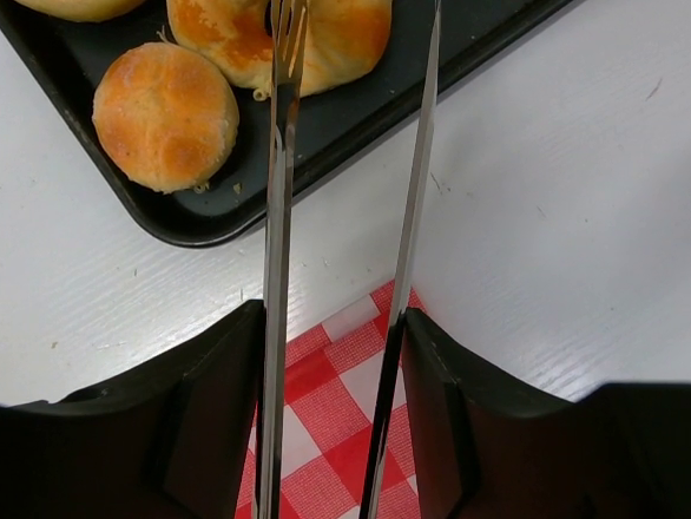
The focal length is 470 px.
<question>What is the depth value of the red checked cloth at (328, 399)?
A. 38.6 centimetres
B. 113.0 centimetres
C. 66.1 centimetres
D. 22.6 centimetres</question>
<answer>D</answer>
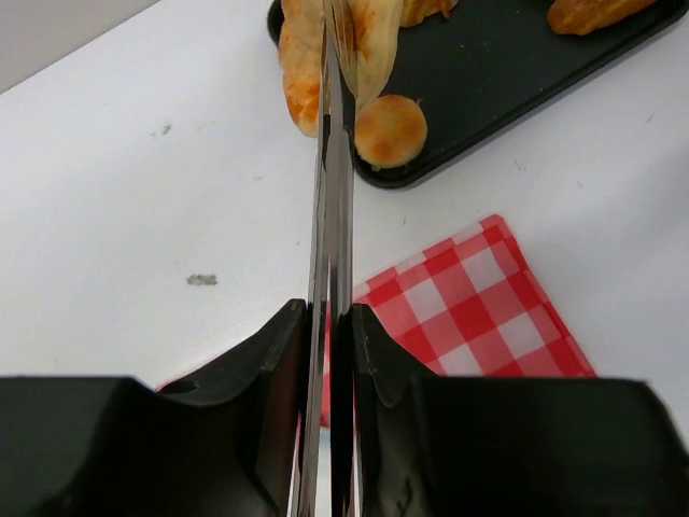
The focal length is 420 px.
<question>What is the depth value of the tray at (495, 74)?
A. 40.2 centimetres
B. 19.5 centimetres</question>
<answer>A</answer>
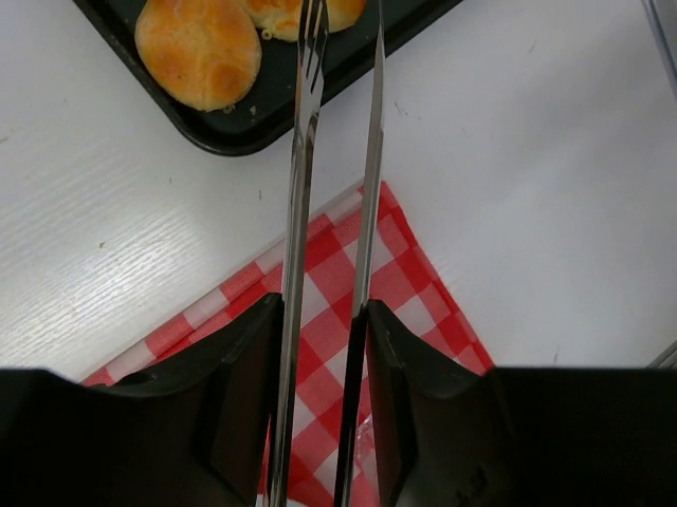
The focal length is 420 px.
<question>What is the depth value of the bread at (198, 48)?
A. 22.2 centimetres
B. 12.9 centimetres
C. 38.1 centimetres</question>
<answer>A</answer>
